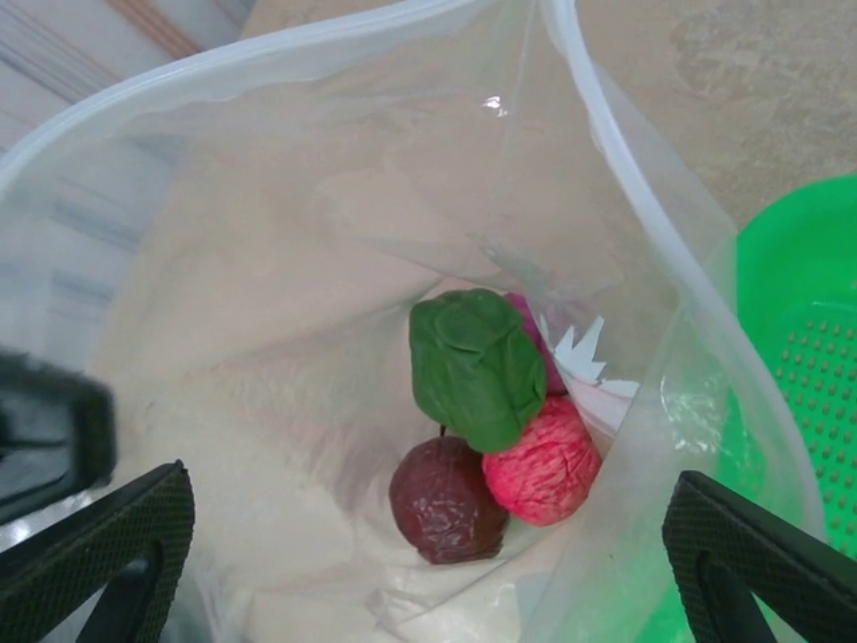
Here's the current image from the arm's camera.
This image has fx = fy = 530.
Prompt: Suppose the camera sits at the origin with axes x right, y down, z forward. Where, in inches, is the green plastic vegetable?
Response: [1.1, 1.0, 11.1]

